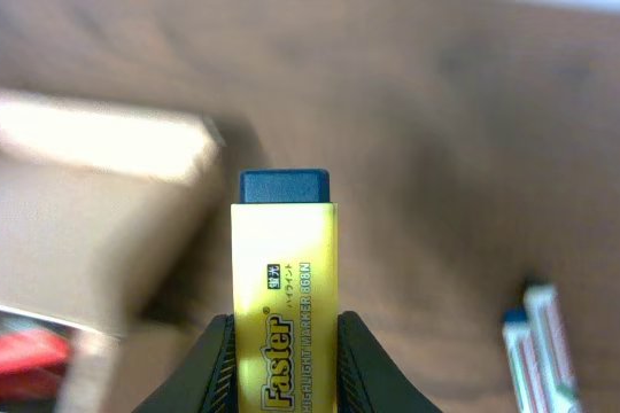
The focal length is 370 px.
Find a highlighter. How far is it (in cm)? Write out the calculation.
Location: (284, 212)
Endpoints: (233, 291), (336, 291)
Size in the image = 336 - 233 = 103 px
True size ~ 2.3 cm
Depth = focal length * true size / size in the image = 370 * 2.3 / 103 = 8.3 cm
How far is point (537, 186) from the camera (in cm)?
27.8
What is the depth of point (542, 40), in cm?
31.3
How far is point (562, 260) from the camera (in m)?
0.261
